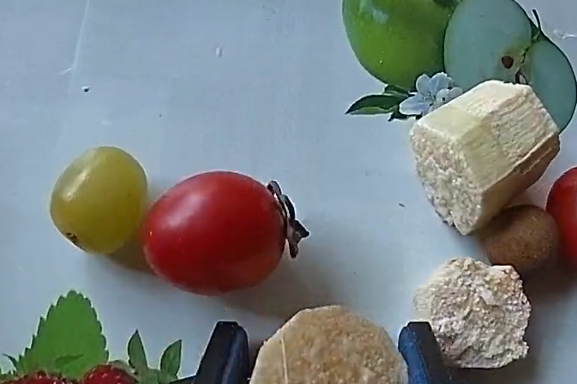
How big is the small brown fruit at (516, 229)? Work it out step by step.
True span ≈ 1.8 cm
Endpoints: (508, 207), (533, 271)
Apparent span = √((533 − 508)² + (271 − 207)²) = 69 px
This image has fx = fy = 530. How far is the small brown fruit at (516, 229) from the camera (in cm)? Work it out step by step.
Distance from the camera = focal length × true span / apparent span = 530 × 1.8 / 69 = 13.8 cm
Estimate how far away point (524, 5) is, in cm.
18.3
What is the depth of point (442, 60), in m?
0.167
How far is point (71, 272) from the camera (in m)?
0.126
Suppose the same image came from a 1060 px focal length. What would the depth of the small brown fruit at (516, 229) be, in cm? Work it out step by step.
Distance from the camera = focal length × true span / apparent span = 1060 × 1.8 / 69 = 27.7 cm
